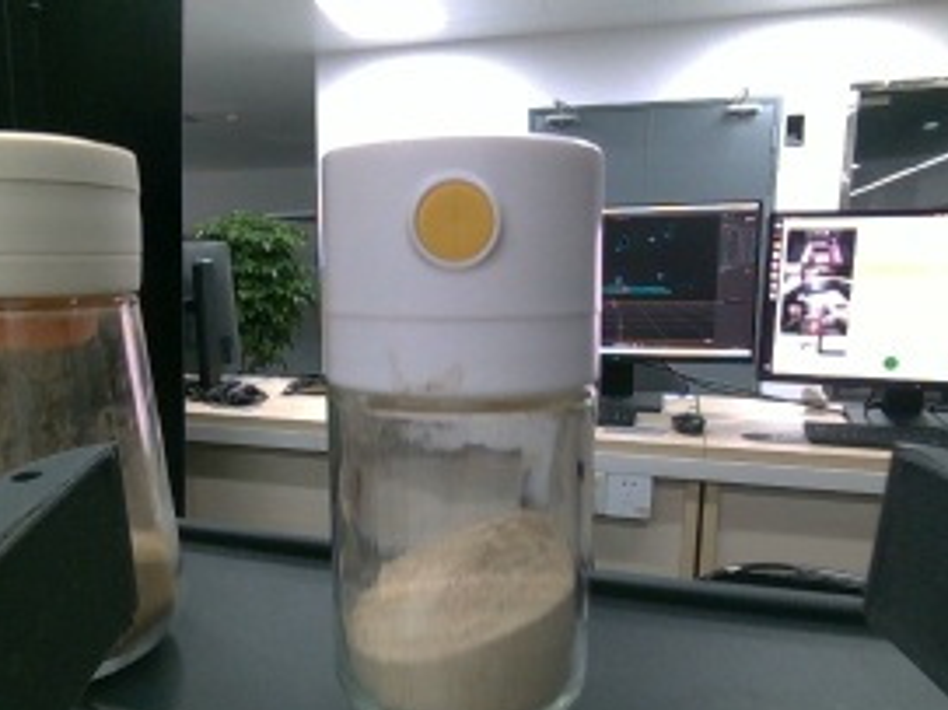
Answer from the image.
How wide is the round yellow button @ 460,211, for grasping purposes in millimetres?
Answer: 15 millimeters
